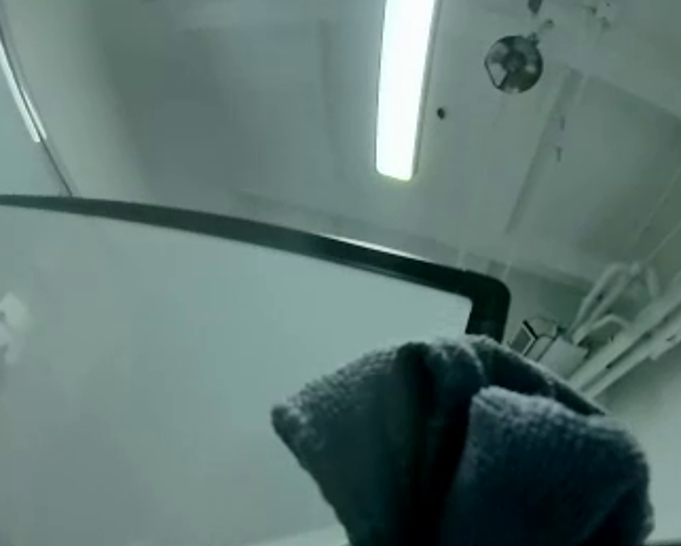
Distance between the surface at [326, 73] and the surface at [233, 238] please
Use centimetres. 236.9 cm
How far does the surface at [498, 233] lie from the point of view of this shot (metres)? 2.331 m
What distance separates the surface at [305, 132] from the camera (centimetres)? 260.6 cm
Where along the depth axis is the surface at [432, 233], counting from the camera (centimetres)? 268.1 cm
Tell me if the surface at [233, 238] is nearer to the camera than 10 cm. no
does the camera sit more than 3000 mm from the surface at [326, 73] no
